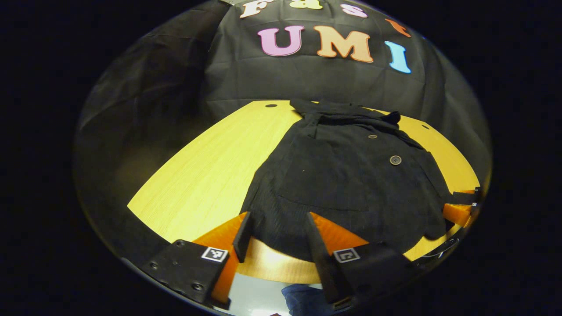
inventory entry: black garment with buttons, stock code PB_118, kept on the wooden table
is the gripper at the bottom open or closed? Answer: open
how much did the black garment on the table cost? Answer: i can't tell its price from the photo.
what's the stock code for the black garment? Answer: PB_118
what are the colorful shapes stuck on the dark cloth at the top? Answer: letters
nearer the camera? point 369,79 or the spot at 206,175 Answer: spot at 206,175
